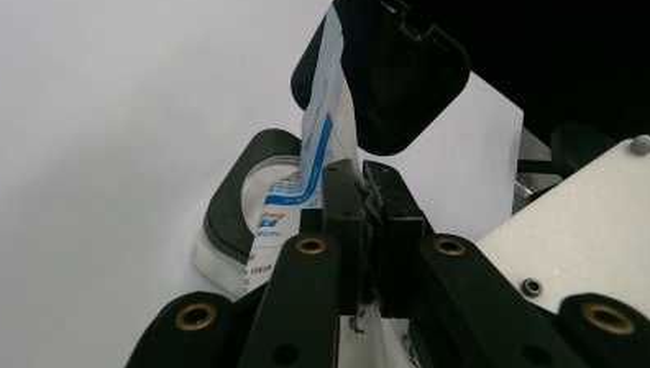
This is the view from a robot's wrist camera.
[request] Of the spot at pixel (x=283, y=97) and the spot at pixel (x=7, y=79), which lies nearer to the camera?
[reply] the spot at pixel (x=7, y=79)
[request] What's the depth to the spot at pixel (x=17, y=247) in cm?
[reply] about 19.2cm
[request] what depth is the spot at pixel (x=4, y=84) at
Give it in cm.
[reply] about 22.4cm
